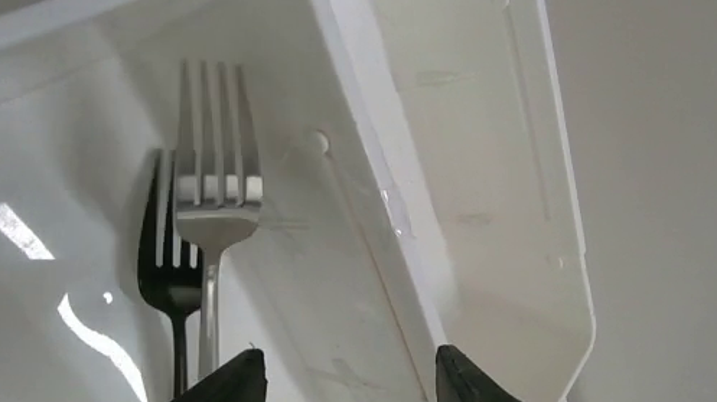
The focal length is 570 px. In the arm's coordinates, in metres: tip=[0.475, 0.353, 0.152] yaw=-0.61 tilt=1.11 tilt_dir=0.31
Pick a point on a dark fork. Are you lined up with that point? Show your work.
Dark fork: at (170, 274)
Where the gripper would land if it went straight down: (142, 325)
Error right in the picture ≈ 0.003 m
Error up in the picture ≈ 0.019 m
Picture right, in the arm's axes = (cos(yaw), sin(yaw)) = (cos(-0.61), sin(-0.61)) = (0.820, -0.573)
Picture up, in the arm's axes = (-sin(yaw), cos(yaw)) = (0.573, 0.820)
Move = error right × picture right + error up × picture up = 0.003 × (0.820, -0.573) + 0.019 × (0.573, 0.820) = (0.013, 0.014) m
Target = tip + move = (0.475, 0.353) + (0.013, 0.014) = (0.488, 0.367) m
Distance to move = √(0.013² + 0.014²) = 0.019 m
Lined up (within 0.02 m)? 0.019 < 0.02, so yes
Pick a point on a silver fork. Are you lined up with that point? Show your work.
Silver fork: at (218, 177)
Where the gripper would land if it went straight down: (142, 325)
Error right in the picture ≈ 0.007 m
Error up in the picture ≈ 0.053 m
Picture right, in the arm's axes = (cos(yaw), sin(yaw)) = (cos(-0.61), sin(-0.61)) = (0.820, -0.573)
Picture up, in the arm's axes = (-sin(yaw), cos(yaw)) = (0.573, 0.820)
Move = error right × picture right + error up × picture up = 0.007 × (0.820, -0.573) + 0.053 × (0.573, 0.820) = (0.036, 0.039) m
Target = tip + move = (0.475, 0.353) + (0.036, 0.039) = (0.511, 0.392) m
Distance to move = √(0.036² + 0.039²) = 0.053 m
Lined up (within 0.02 m)? 0.053 ≥ 0.02, so no
